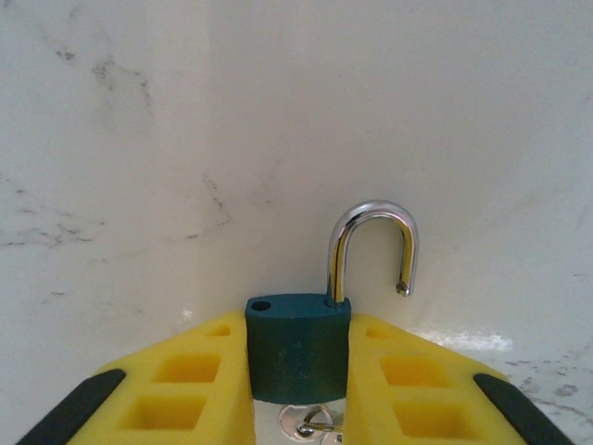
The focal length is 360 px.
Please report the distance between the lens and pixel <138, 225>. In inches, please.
About 3.4 in
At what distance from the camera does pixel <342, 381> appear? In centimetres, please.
About 8.7 cm
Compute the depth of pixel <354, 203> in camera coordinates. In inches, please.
About 3.3 in
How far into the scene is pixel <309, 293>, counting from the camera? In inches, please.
About 3.6 in
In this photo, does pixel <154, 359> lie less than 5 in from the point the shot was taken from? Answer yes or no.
Yes
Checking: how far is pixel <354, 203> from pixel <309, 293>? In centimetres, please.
About 2.5 cm
